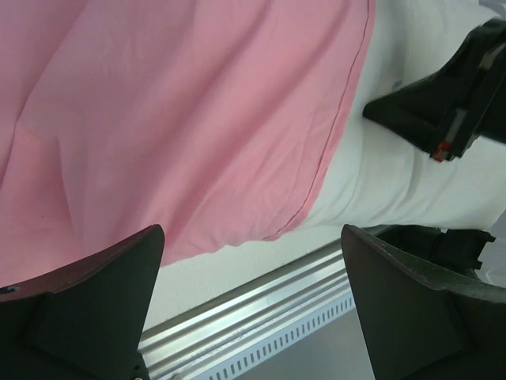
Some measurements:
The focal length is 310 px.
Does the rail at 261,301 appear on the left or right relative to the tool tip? right
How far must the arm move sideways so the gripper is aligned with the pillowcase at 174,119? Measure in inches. left: 2.3 in
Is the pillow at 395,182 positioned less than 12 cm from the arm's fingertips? no
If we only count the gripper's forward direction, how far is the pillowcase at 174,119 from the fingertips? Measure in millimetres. 117 mm
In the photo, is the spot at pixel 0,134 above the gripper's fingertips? yes
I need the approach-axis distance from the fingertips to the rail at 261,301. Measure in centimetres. 9.1 cm
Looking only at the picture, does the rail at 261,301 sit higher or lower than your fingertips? lower
